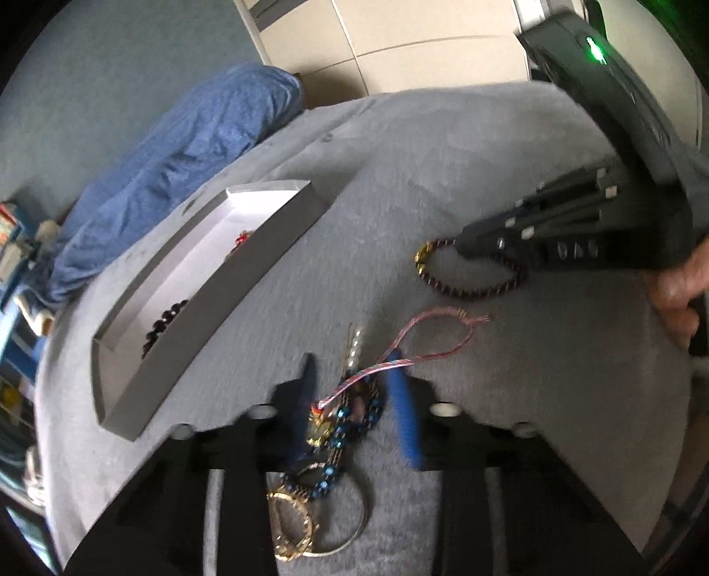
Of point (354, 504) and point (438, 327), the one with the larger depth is point (438, 327).
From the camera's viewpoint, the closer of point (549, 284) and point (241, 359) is point (549, 284).
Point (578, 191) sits 0.114m from the camera.
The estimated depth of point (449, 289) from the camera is 0.154m.
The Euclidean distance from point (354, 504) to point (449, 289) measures 0.125m.
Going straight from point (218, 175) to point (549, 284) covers 0.837m.
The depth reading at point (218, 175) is 0.688m.
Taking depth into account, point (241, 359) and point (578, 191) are 0.244m apart.
